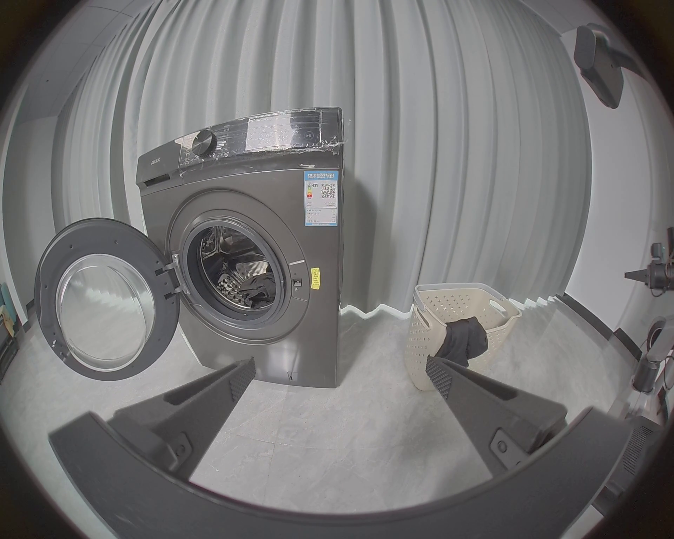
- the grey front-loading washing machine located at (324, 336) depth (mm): 496
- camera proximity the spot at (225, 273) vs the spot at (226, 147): spot at (226, 147)
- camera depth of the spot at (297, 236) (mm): 385
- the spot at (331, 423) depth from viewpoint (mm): 502
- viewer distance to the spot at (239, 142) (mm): 300
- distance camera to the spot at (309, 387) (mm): 622
